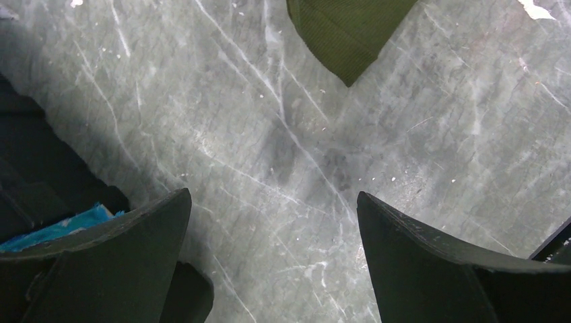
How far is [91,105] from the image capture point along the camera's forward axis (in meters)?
0.27

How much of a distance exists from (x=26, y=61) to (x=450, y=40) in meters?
0.38

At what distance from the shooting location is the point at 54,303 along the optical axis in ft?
0.21

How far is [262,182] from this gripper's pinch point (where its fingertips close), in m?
0.10

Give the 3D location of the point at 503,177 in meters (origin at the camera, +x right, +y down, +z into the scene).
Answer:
(0.165, 0.011, 0.217)

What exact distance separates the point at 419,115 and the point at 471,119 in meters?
0.04

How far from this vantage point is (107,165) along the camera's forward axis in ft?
0.91

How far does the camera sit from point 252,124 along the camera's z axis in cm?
24.6

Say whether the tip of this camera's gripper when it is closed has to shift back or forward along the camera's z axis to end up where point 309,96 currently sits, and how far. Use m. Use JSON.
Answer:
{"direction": "forward", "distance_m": 0.085}

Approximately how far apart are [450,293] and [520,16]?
0.23 meters

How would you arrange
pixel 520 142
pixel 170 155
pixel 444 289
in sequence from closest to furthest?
1. pixel 444 289
2. pixel 520 142
3. pixel 170 155

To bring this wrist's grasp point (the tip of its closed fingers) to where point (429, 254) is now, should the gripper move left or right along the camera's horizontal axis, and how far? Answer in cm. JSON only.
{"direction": "right", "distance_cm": 4.4}

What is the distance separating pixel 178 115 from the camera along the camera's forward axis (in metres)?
0.26

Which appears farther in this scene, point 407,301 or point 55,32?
point 55,32

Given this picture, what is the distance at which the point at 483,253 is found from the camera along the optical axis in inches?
2.94

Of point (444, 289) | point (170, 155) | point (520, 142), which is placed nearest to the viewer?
point (444, 289)

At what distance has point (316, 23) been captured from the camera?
0.697 ft

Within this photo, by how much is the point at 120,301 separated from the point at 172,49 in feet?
0.72

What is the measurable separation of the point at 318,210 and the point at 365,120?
0.08 meters

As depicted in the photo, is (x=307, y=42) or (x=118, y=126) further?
(x=118, y=126)

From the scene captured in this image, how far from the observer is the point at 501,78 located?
207mm

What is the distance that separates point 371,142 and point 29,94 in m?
0.33

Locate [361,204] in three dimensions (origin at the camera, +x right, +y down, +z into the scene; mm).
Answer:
(37, 20, 140)

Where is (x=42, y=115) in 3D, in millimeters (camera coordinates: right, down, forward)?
(-235, -46, 278)

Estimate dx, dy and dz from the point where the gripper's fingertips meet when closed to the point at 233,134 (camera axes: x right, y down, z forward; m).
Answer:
(-0.038, -0.042, 0.101)

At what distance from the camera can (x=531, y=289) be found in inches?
1.88

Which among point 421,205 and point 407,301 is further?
point 421,205
